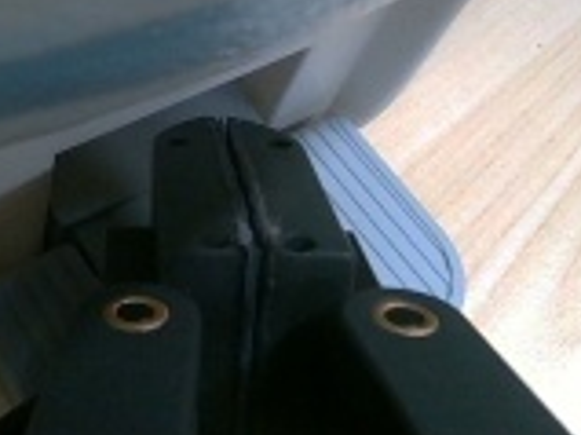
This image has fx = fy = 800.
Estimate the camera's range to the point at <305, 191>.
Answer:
87 mm.
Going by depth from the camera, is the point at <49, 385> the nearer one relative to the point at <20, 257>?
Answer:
Yep.
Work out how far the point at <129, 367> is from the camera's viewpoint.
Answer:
62 mm.
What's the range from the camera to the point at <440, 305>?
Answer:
76 mm.
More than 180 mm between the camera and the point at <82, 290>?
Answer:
Nope.
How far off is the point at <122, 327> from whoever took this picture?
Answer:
68 mm.
